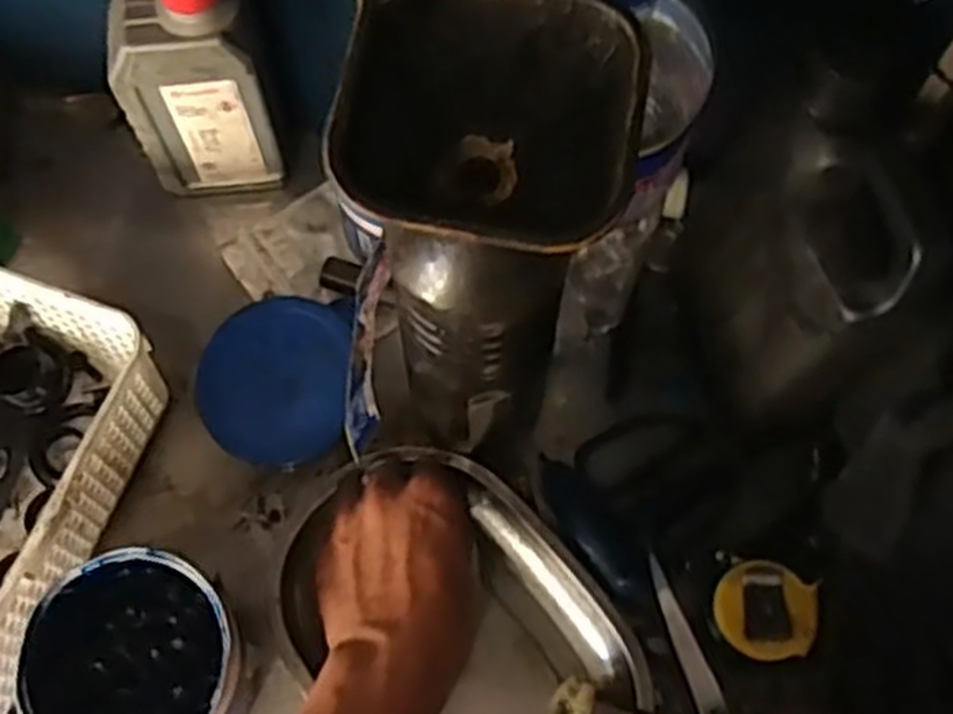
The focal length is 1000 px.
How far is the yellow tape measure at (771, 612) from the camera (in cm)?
54.4
